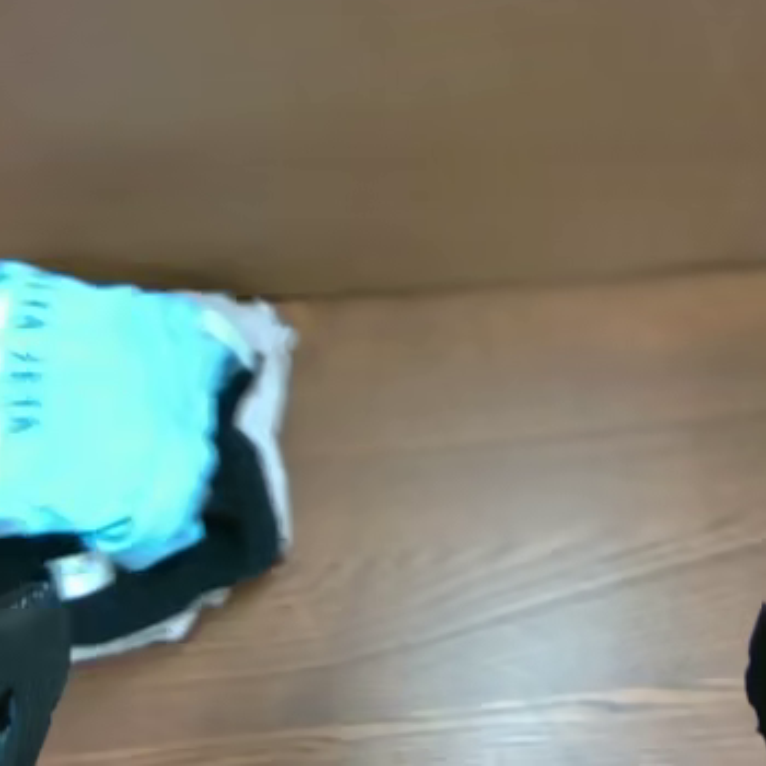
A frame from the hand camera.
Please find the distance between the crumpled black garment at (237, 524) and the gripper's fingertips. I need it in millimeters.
approx. 394 millimeters
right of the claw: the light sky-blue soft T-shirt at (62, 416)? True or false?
false
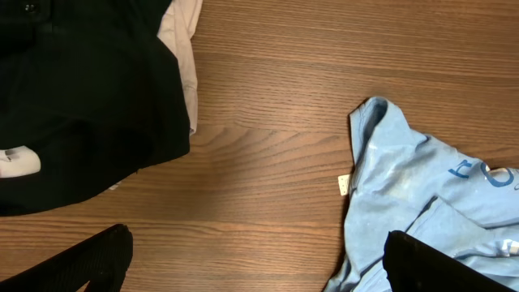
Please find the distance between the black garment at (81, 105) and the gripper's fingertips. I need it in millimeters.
approx. 157 millimeters
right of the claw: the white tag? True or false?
false
